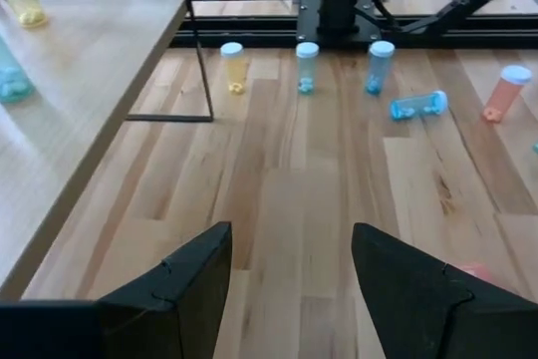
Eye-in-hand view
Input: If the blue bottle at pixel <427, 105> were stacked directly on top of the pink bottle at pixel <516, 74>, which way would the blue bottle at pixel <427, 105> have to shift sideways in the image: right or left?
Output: right
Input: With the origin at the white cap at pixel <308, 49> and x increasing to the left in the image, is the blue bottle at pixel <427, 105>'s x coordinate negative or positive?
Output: negative
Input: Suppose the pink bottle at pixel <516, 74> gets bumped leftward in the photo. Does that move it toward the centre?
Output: yes
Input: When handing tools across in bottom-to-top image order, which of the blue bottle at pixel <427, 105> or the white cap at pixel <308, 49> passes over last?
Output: the white cap
